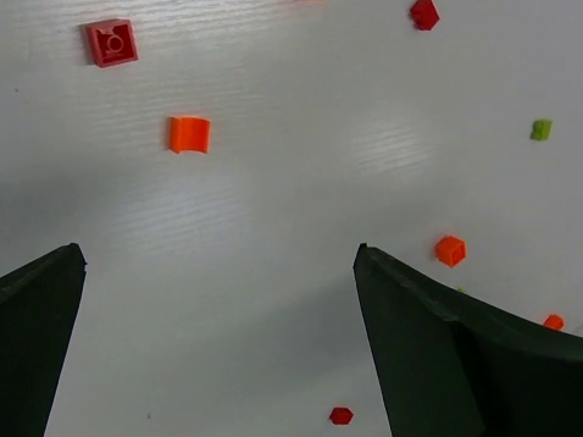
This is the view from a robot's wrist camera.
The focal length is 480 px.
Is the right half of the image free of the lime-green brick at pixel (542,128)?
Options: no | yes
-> no
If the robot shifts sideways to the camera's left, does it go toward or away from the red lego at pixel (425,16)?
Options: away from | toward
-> away from
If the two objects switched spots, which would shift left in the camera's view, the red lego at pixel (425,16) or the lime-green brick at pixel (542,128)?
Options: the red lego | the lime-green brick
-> the lime-green brick
